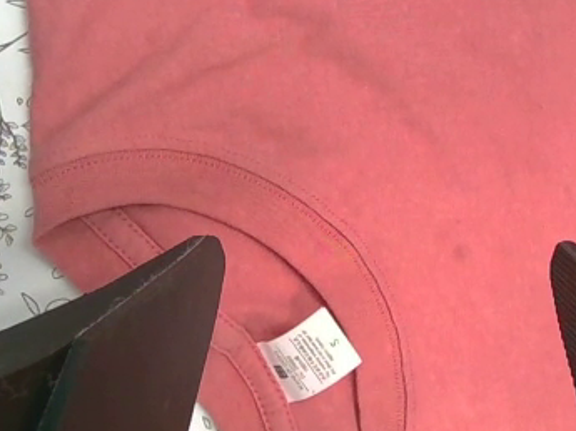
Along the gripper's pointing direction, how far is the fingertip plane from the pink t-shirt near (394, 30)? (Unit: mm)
129 millimetres.
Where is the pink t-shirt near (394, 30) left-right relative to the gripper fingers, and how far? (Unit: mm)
Right: 3 millimetres.
